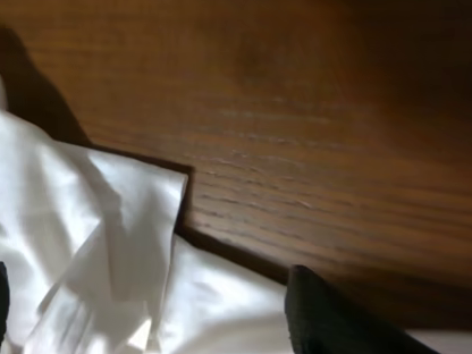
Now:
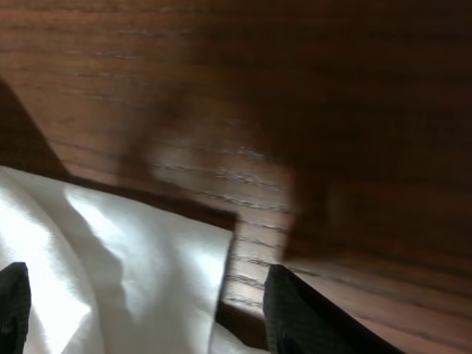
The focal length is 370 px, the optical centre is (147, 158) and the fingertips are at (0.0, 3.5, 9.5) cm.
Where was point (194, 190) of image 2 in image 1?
[168, 151]
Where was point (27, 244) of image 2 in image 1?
[65, 182]
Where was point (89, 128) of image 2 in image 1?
[105, 115]
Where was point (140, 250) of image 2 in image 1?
[132, 188]
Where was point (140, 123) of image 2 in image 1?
[136, 111]
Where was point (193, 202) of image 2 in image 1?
[167, 159]
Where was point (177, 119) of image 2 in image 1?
[159, 109]
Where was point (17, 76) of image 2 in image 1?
[62, 82]
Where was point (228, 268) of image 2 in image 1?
[186, 199]
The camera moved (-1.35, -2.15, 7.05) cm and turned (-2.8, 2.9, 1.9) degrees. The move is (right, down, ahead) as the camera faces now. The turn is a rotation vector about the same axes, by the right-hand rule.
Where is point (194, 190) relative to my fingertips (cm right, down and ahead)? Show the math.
Same point in image 1: (168, 151)
Lens distortion: small
Corrected for the turn = (168, 151) rotated by (2.8, -2.9, -1.9) degrees = (149, 133)
Disparity in y = 133 − 190 = -57 px
Pixels from centre = 133 − 158 = -25 px
Depth = (focal length × move down − pixels from centre × move ahead) ÷ disparity = (370 × (-2.15) − (-25) × 7.05) ÷ (-57) = (-795.5 − (-176.25)) ÷ (-57) = -619.25 ÷ (-57) = 10.9 cm
Right of the camera = (x − centre x) × depth ÷ focal length = (194 − 147) × 10.9 ÷ 370 = 1.4 cm
Down from the camera = (y − centre y) × depth ÷ focal length = (190 − 158) × 10.9 ÷ 370 = 0.9 cm
Offset = (right, down, depth) − fingertips = (1.4, 0.9, 10.9) − (0.0, 3.5, 9.5) = (1.4, -2.6, 1.4) cm
Between the fingers? no
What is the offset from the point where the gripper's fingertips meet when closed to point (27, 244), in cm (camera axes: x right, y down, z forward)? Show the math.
Same point in image 1: (65, 182)
Lens distortion: small
Corrected for the turn = (65, 182) rotated by (2.8, -2.9, -1.9) degrees = (46, 167)
Disparity in y = 167 − 244 = -77 px
Pixels from centre = 167 − 158 = 9 px
Depth = (focal length × move down − pixels from centre × move ahead) ÷ disparity = (370 × (-2.15) − 9 × 7.05) ÷ (-77) = (-795.5 − 63.45) ÷ (-77) = -858.95 ÷ (-77) = 11.2 cm
Right of the camera = (x − centre x) × depth ÷ focal length = (27 − 147) × 11.2 ÷ 370 = -3.6 cm
Down from the camera = (y − centre y) × depth ÷ focal length = (244 − 158) × 11.2 ÷ 370 = 2.6 cm
Offset = (right, down, depth) − fingertips = (-3.6, 2.6, 11.2) − (0.0, 3.5, 9.5) = (-3.6, -0.9, 1.7) cm
Between the fingers? no
